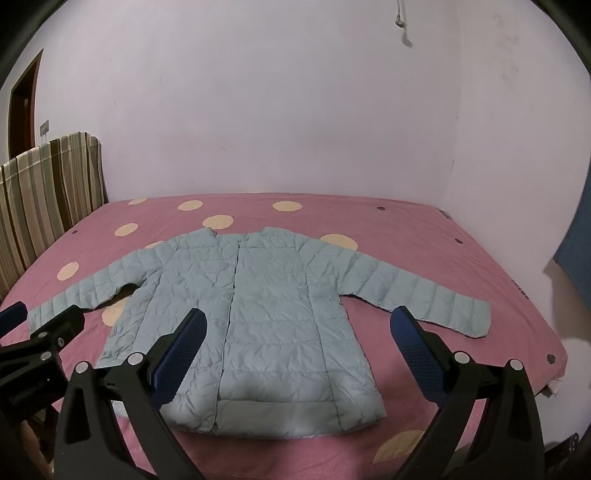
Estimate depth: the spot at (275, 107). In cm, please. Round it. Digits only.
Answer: 81
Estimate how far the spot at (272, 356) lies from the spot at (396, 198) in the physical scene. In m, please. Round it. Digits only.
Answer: 0.98
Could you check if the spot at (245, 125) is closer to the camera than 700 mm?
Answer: No.
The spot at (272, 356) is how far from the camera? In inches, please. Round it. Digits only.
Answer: 13
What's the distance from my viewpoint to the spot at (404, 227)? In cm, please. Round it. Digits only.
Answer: 77
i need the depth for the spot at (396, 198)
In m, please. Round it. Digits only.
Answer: 1.03
